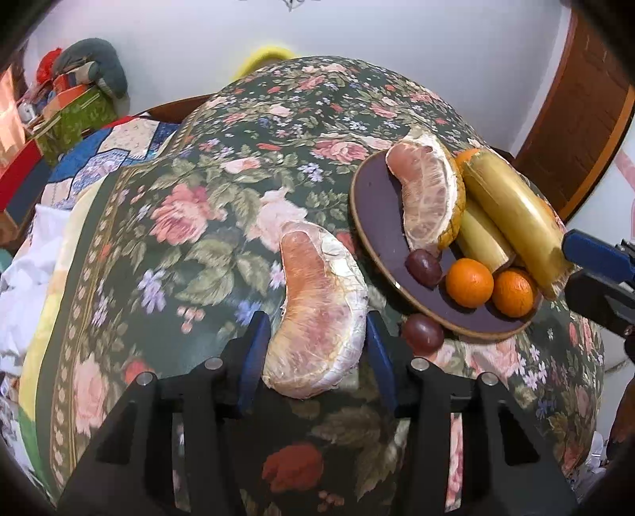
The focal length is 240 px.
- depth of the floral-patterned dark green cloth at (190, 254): 5.3 inches.
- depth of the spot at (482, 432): 1.7 inches.
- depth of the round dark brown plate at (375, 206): 6.8 inches.
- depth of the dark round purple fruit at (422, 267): 5.6 inches.
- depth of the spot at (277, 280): 5.5 inches.
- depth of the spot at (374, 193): 7.1 inches.
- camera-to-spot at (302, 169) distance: 7.5 inches.
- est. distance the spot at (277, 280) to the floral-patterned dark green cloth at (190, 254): 2.2 inches.
